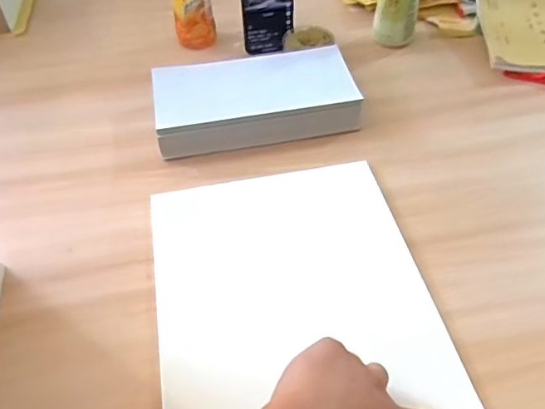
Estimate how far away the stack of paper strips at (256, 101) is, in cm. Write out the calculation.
Opposite edges: (153, 115), (358, 88)
True span ≈ 27.7 cm
Span in the image = √((358 - 153)² + (115 - 88)²) = 207 px
Focal length ≈ 490 px
Depth = focal length · true span / span in the image = 490 · 27.7 / 207 = 65.6 cm
